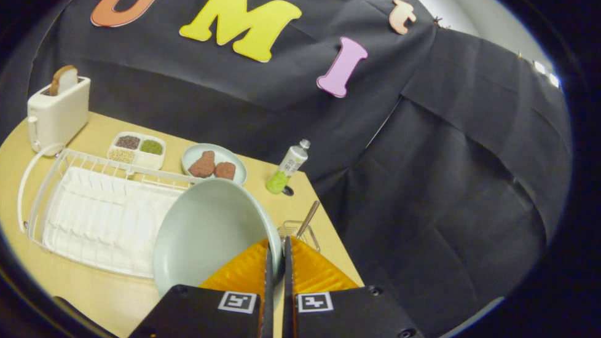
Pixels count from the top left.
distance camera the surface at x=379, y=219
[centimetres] 89.7 centimetres
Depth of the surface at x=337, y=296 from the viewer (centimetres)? 6.9 centimetres
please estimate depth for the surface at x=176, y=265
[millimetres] 184 millimetres
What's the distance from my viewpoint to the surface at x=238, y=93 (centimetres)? 63.7 centimetres
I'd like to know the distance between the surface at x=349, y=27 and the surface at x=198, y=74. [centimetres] 63.3 centimetres
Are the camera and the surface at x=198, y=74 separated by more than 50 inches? no
